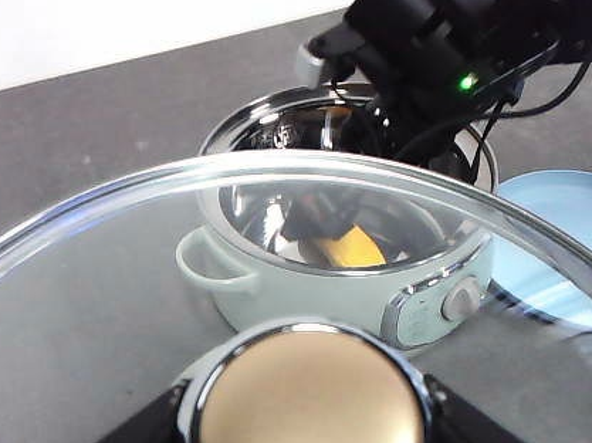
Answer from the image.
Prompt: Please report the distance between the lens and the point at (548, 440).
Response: About 47.2 cm

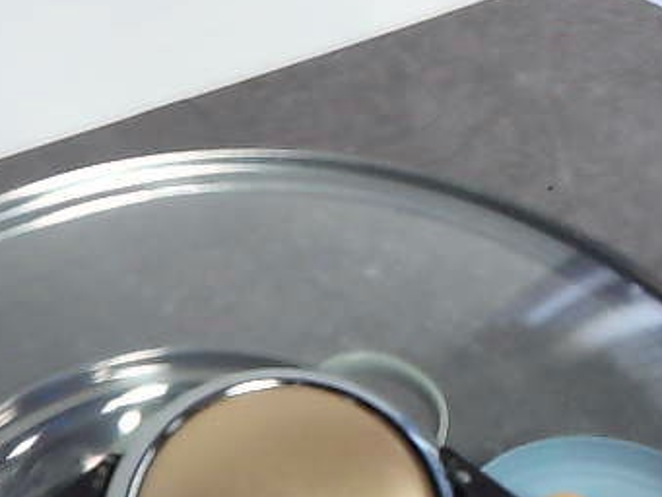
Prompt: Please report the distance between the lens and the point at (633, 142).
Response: About 80.3 cm

